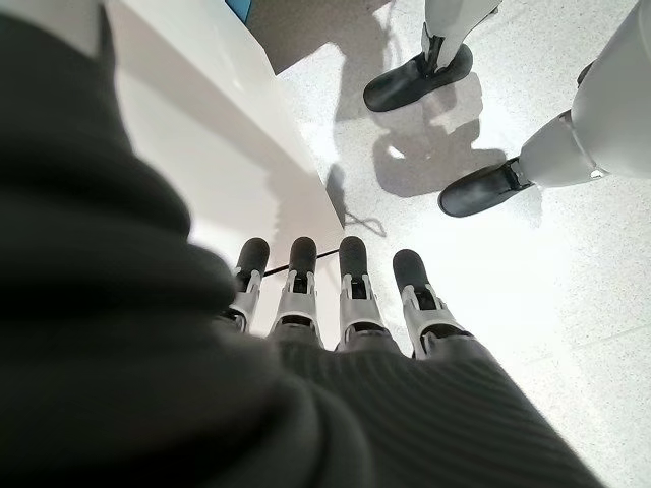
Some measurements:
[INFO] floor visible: yes
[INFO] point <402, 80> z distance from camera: 0.51m
